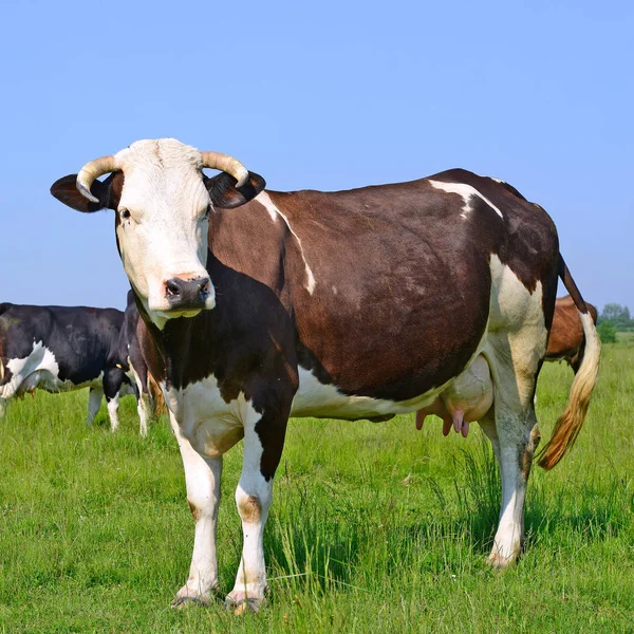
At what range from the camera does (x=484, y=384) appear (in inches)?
252

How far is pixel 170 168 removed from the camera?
4.73 m

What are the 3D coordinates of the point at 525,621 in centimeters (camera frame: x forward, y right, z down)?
(433, 98, 144)

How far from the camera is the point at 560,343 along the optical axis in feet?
55.8

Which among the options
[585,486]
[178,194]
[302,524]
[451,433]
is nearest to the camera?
[178,194]

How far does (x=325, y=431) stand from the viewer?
34.1 feet

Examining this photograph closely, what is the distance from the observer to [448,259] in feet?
19.5

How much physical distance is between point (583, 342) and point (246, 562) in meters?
3.49

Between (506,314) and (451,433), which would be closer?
(506,314)

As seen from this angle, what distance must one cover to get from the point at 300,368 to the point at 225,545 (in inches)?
56.8

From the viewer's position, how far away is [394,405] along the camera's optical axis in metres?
5.70

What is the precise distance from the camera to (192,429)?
5.14 meters

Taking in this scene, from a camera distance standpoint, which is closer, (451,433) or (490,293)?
(490,293)

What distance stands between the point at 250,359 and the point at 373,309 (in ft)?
3.02

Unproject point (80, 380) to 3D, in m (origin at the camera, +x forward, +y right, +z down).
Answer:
(16.09, -4.14, 1.12)

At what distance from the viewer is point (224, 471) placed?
894 centimetres

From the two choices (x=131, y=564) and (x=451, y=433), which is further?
(x=451, y=433)

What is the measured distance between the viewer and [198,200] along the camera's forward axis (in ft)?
15.3

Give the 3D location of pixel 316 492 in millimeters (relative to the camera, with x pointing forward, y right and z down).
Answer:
(7375, -4, 1415)

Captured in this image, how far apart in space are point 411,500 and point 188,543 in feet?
8.02

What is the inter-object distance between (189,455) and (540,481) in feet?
11.4

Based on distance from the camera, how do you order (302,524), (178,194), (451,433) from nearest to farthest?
(178,194), (302,524), (451,433)

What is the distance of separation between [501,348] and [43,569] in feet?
11.0
